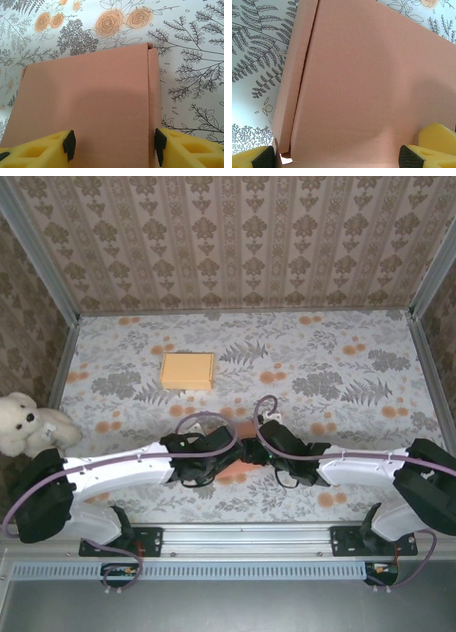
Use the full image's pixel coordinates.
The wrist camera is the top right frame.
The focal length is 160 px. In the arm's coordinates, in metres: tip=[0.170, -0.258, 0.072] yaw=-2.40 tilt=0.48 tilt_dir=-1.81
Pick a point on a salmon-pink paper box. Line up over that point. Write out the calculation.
Salmon-pink paper box: at (374, 97)
Going straight down, the gripper lands at: (337, 153)
Offset right in the image ≈ 0.029 m
Offset up in the image ≈ 0.029 m
Image right, in the arm's axes = (cos(yaw), sin(yaw)) = (cos(-2.40), sin(-2.40)) = (-0.737, -0.675)
Image up, in the arm's axes = (-sin(yaw), cos(yaw)) = (0.675, -0.737)
Move = offset right * image right + offset up * image up = 0.029 * (-0.737, -0.675) + 0.029 * (0.675, -0.737) = (-0.002, -0.041) m
New position = tip + move = (0.170, -0.258) + (-0.002, -0.041) = (0.168, -0.299) m
Length of the move = sqrt((-0.002)^2 + (-0.041)^2) = 0.041 m
Already lined up (within 0.02 m)? 0.041 >= 0.02, so no
